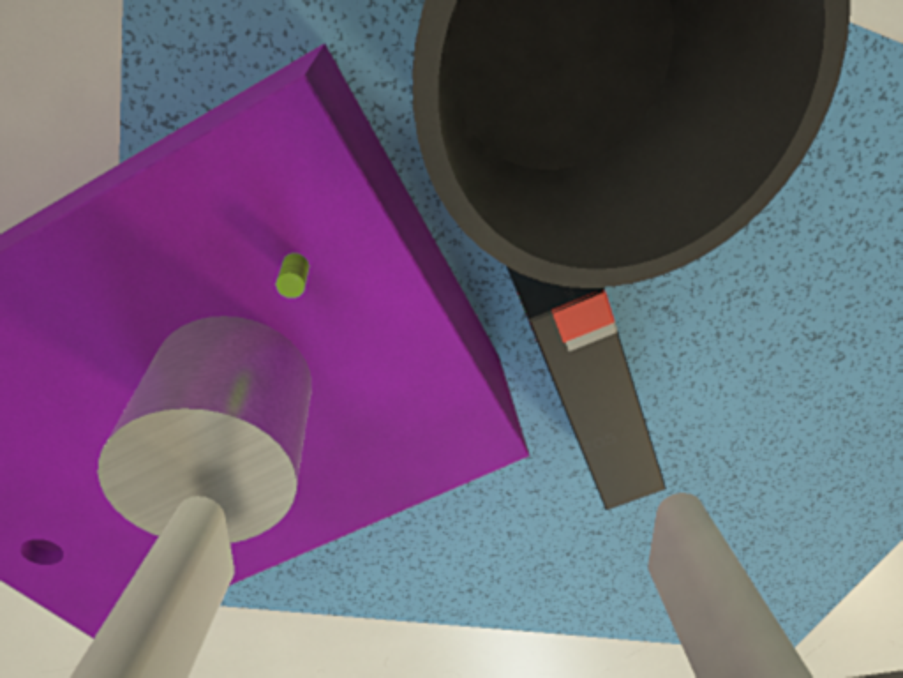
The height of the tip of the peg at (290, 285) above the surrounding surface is 0.011 m.
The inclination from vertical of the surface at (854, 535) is 90°.
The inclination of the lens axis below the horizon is 57°.
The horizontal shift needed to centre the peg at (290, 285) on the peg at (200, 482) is 0.038 m.
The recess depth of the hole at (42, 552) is 0.005 m.
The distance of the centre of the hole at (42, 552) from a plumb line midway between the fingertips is 0.129 m.
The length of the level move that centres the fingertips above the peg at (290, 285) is 0.053 m.
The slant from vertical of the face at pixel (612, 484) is 90°.
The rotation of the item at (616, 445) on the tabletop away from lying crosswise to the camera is 67°.
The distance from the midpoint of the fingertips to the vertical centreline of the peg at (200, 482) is 0.052 m.
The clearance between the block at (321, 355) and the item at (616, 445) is 0.015 m.
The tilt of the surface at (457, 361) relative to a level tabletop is 1°.
